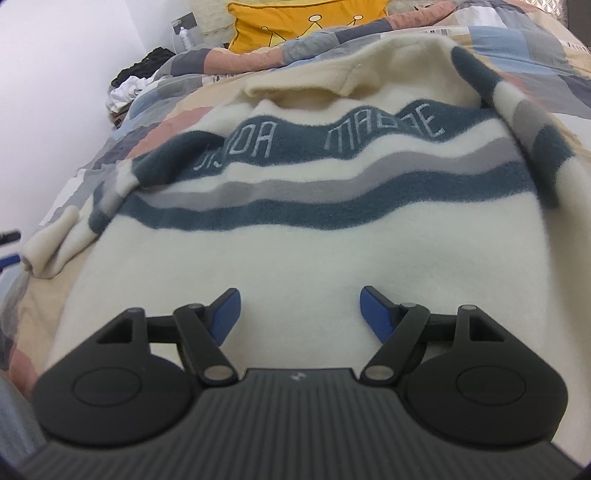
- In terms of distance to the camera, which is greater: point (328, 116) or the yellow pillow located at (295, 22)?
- The yellow pillow located at (295, 22).
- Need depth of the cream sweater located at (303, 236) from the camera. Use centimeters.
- 20.5 centimeters.
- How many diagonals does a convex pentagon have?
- A convex pentagon has five diagonals.
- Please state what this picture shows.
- The picture shows a striped garment laid out on a bed, viewed from above a black gripper with blue-tipped fingers.
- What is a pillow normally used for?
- A pillow is normally used to support the head while a person rests or sleeps.
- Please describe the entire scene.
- A cream garment with dark and grey stripes and lettering is spread across a bed with multicoloured patchwork bedding. A yellow pillow lies at the far end, and a pale wall is visible on the left. A black gripper with two blue-tipped fingers occupies the lower part of the view.
